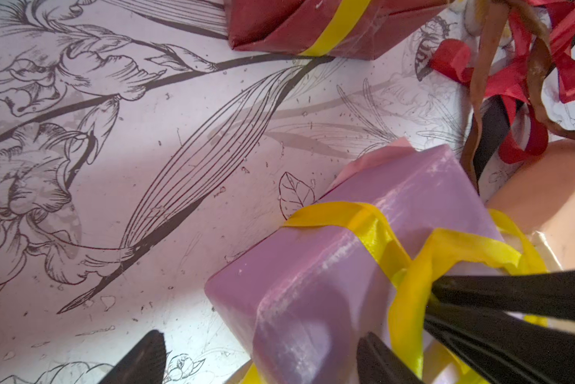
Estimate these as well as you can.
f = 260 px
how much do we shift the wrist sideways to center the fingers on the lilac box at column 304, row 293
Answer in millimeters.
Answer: 16 millimeters right
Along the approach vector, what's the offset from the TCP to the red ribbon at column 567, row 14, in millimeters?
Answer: 265 millimeters
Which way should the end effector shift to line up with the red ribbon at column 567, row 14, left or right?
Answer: Right
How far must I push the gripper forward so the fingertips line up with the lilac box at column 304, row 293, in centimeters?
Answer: 0.9 centimeters
